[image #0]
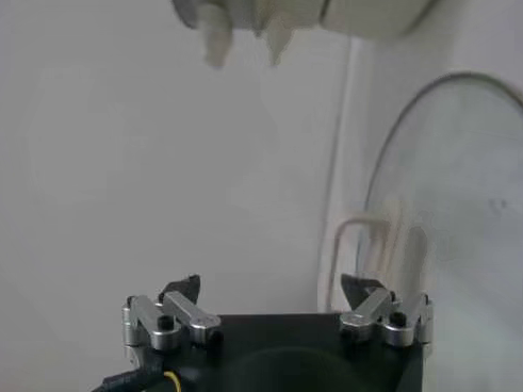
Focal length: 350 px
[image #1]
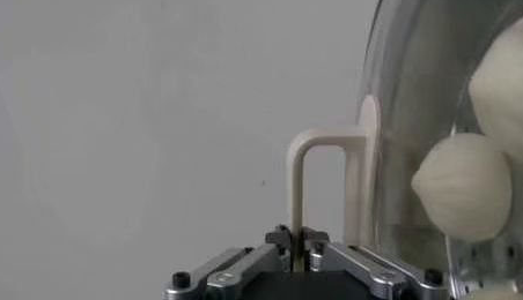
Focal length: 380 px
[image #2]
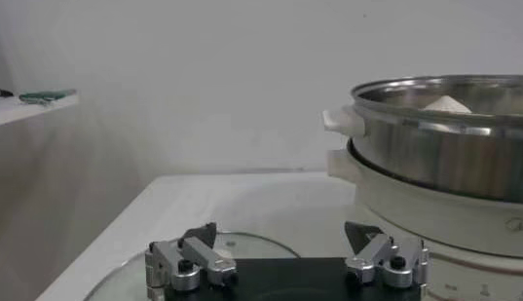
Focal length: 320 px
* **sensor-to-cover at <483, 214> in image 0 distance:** 0.21m
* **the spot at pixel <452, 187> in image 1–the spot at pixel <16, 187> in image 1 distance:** 0.55m
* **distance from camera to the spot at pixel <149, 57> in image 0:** 0.63m
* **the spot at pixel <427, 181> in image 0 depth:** 0.28m
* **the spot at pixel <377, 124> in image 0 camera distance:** 0.42m
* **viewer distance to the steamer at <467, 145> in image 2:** 0.26m
